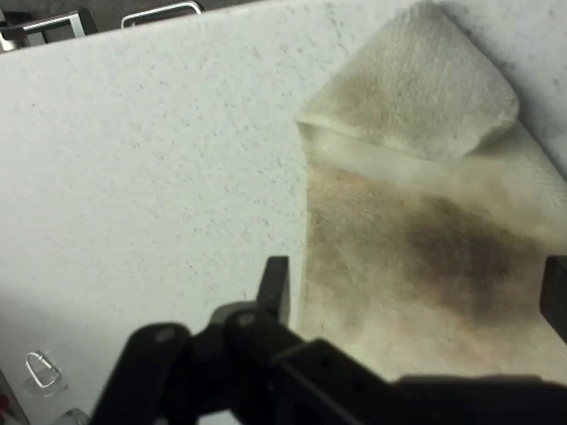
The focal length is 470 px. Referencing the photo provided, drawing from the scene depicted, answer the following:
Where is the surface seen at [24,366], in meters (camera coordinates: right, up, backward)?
(-0.376, -0.225, -0.720)

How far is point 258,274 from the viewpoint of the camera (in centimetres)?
31.2

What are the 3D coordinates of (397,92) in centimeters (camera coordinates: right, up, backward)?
(4.4, 4.7, -17.9)

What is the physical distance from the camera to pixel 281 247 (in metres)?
0.289

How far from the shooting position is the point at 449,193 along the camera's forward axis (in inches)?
7.99

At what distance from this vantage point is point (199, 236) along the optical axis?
1.093ft

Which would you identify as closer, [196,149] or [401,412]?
[401,412]

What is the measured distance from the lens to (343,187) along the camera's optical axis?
23.6cm

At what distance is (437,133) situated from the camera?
0.174 metres

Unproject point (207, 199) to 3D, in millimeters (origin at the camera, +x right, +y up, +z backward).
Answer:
(-49, 9, -309)

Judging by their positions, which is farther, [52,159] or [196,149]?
[52,159]

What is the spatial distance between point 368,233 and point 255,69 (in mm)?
102

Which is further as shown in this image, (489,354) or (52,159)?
(52,159)

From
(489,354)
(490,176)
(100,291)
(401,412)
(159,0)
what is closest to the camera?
(401,412)

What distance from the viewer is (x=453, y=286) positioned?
0.720ft

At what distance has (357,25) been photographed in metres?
0.198

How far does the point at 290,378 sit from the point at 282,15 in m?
0.177

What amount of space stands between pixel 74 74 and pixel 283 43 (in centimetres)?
18.3

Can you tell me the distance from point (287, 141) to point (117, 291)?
0.884ft

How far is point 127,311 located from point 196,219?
173 mm

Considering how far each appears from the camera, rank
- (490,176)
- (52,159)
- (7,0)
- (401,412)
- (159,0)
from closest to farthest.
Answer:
(401,412) → (490,176) → (52,159) → (159,0) → (7,0)

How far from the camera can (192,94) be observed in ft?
0.906

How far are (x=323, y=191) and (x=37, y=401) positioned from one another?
72.5 centimetres
